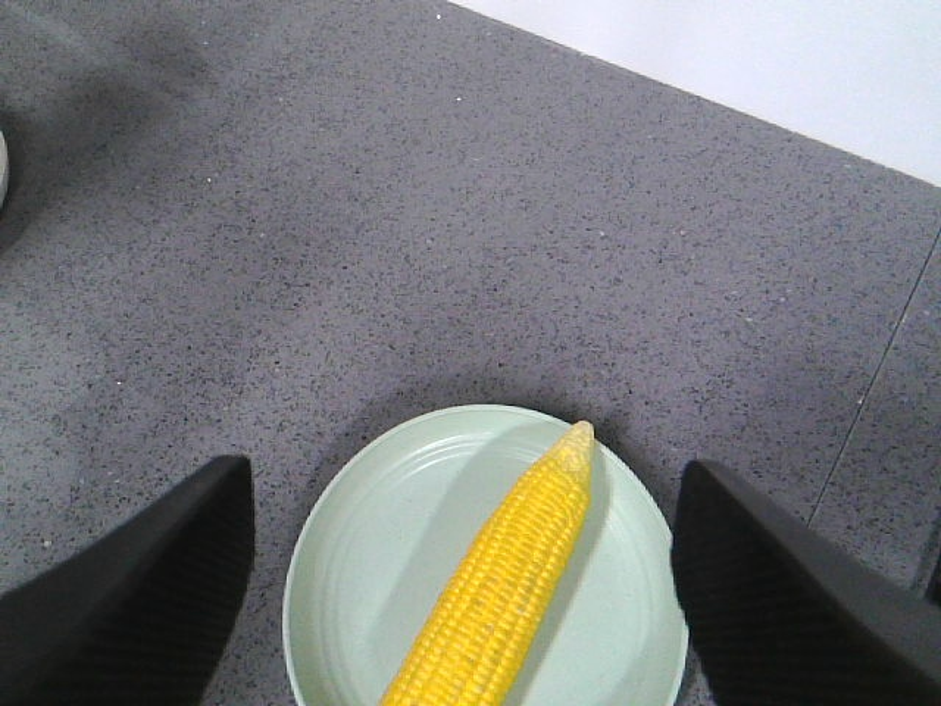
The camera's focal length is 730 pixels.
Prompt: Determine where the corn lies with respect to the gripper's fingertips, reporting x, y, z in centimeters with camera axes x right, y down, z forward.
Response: (-0.3, 11.2, 19.9)

